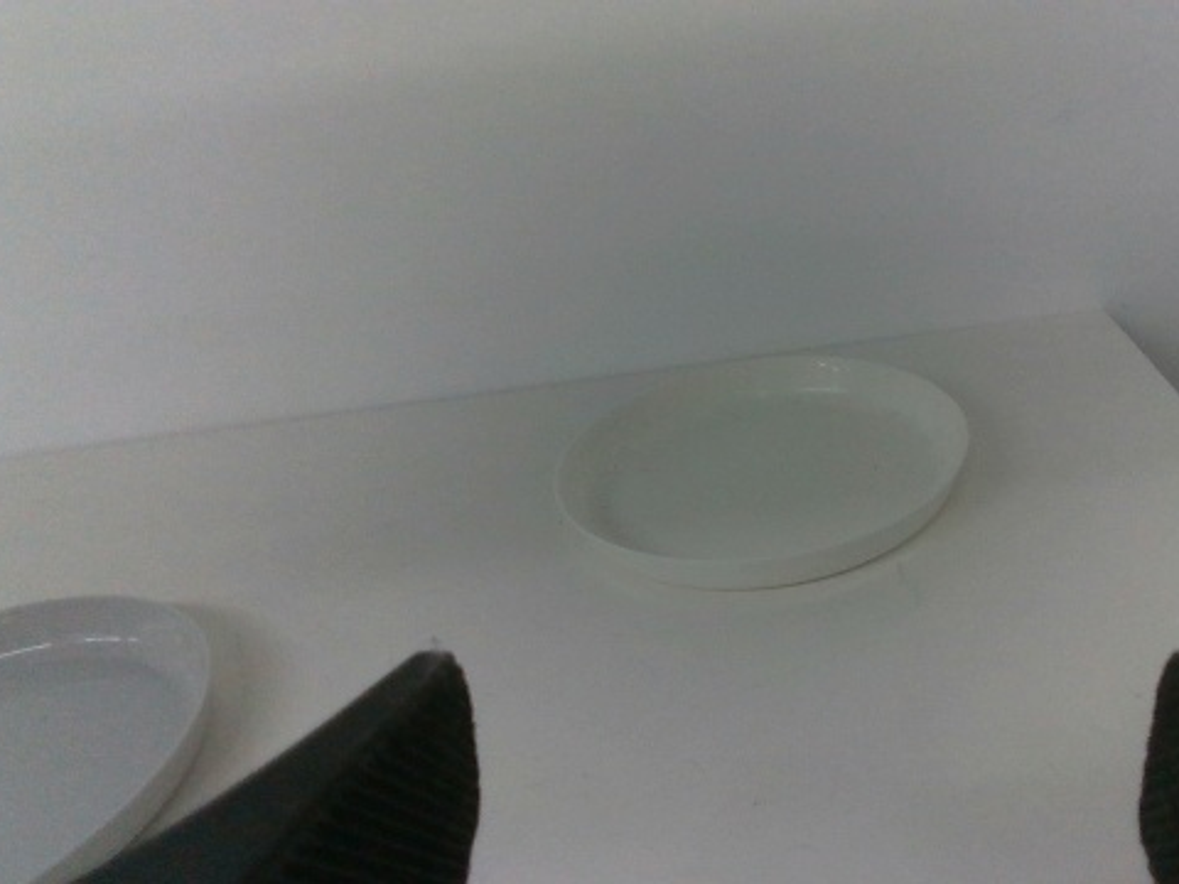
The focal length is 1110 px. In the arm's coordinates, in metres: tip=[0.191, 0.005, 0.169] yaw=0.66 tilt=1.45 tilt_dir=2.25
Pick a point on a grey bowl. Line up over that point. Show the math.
Grey bowl: pixel (77, 701)
Spot straight below the gripper: below the image
Error right in the image ≈ -0.271 m
Error up in the image ≈ 0.225 m
Image right, in the arm's axes = (cos(yaw), sin(yaw)) = (cos(0.66), sin(0.66)) = (0.790, 0.613)
Image up, in the arm's axes = (-sin(yaw), cos(yaw)) = (-0.613, 0.790)
Move = error right × image right + error up × image up = -0.271 × (0.790, 0.613) + 0.225 × (-0.613, 0.790) = (-0.352, 0.012) m
Goal = tip + move = (0.191, 0.005) + (-0.352, 0.012) = (-0.161, 0.017) m
Distance to move = √((-0.352)² + 0.012²) = 0.352 m
Lined up before moving (within 0.02 m)? 0.352 ≥ 0.02, so no
